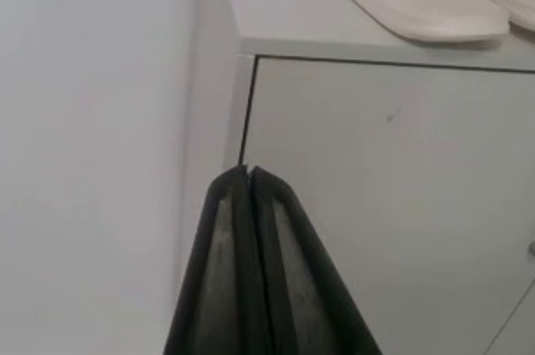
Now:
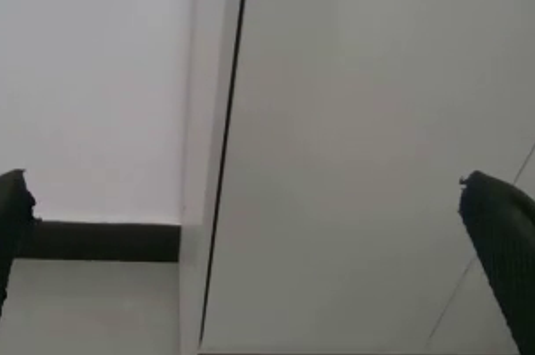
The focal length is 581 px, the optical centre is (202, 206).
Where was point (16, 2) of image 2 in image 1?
[29, 217]
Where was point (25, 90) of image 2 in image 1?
[34, 275]
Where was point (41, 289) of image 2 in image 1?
out of view
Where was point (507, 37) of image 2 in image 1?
out of view
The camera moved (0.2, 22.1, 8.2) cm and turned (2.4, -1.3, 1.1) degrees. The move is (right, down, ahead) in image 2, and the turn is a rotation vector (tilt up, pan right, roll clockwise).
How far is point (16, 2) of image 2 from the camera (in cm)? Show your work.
In image 1: (29, 217)
Lens distortion: small
Corrected for the turn = (29, 217) rotated by (-2.4, 1.3, -1.1) degrees = (43, 244)
Parallax in y = 244 - 2 = 242 px
Pixels from centre = 244 - 206 = 38 px
Depth = (focal length * move down - pixels from centre * move ahead) / parallax = (581 * 22.1 - 38 * 8.2) / 242 = (12840.1 - 311.6) / 242 = 12528.5 / 242 = 51.8 cm
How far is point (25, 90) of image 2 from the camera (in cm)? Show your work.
In image 1: (34, 275)
Lens distortion: small
Corrected for the turn = (34, 275) rotated by (-2.4, 1.3, -1.1) degrees = (49, 302)
Parallax in y = 302 - 90 = 212 px
Pixels from centre = 302 - 206 = 96 px
Depth = (focal length * move down - pixels from centre * move ahead) / parallax = (581 * 22.1 - 96 * 8.2) / 212 = (12840.1 - 787.2) / 212 = 12052.9 / 212 = 56.9 cm
